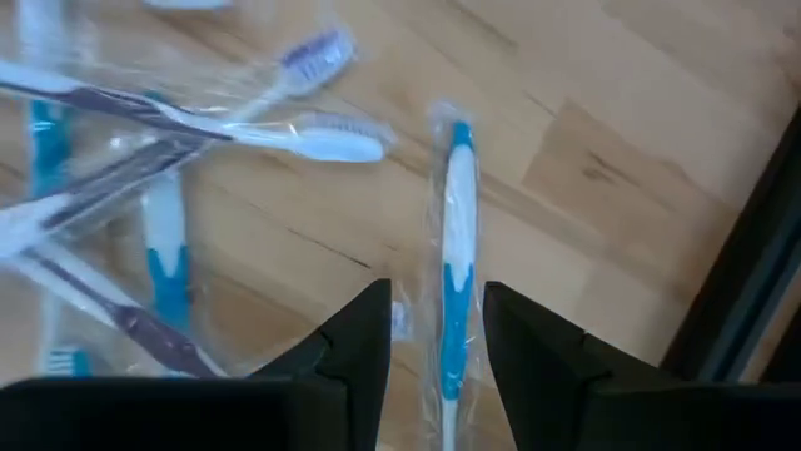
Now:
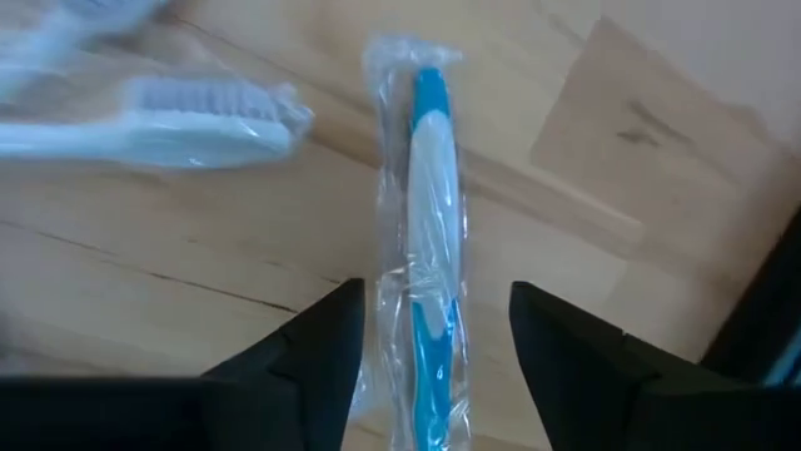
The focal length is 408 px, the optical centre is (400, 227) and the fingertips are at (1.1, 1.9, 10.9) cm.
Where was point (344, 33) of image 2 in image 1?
[416, 99]
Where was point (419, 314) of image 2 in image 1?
[447, 271]
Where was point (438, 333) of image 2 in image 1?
[460, 287]
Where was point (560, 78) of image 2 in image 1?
[540, 134]
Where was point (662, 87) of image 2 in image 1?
[610, 144]
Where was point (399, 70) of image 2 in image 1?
[445, 121]
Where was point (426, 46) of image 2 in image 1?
[460, 109]
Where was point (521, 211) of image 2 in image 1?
[517, 216]
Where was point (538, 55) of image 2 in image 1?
[527, 120]
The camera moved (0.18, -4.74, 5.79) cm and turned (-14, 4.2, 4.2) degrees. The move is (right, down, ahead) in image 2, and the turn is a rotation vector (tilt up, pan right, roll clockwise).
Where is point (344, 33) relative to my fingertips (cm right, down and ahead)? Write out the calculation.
Same point in image 1: (416, 99)
Lens distortion: small
Without the rotation = (416, 99) rotated by (14, -4.2, -4.2) degrees = (372, -22)
Parallax in y = -22 - 33 = -55 px
Pixels from centre = -22 - 227 = -249 px
Depth = (focal length * move down - pixels from centre * move ahead) / parallax = (408 * (-4.74) - (-249) * 5.79) / (-55) = (-1933.92 - (-1441.71)) / (-55) = -492.21 / (-55) = 8.9 cm
Right of the camera = (x - centre x) * depth / focal length = (344 - 400) * 8.9 / 408 = -1.2 cm
Down from the camera = (y - centre y) * depth / focal length = (33 - 227) * 8.9 / 408 = -4.2 cm
Offset = (right, down, depth) - fingertips = (-1.2, -4.2, 8.9) - (1.1, 1.9, 10.9) = (-2.3, -6.1, -2.0) cm
Would the fingertips close on that exact spot? no
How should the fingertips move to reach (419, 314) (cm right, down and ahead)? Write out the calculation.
Same point in image 1: (447, 271)
Lens distortion: small
Without the rotation = (447, 271) rotated by (14, -4.2, -4.2) degrees = (416, 168)
Parallax in y = 168 - 314 = -146 px
Pixels from centre = 168 - 227 = -59 px
Depth = (focal length * move down - pixels from centre * move ahead) / parallax = (408 * (-4.74) - (-59) * 5.79) / (-146) = (-1933.92 - (-341.61)) / (-146) = -1592.31 / (-146) = 10.9 cm
Right of the camera = (x - centre x) * depth / focal length = (419 - 400) * 10.9 / 408 = 0.5 cm
Down from the camera = (y - centre y) * depth / focal length = (314 - 227) * 10.9 / 408 = 2.3 cm
Offset = (right, down, depth) - fingertips = (0.5, 2.3, 10.9) - (1.1, 1.9, 10.9) = (-0.6, 0.4, 0.0) cm
Would the fingertips close on that exact spot? yes
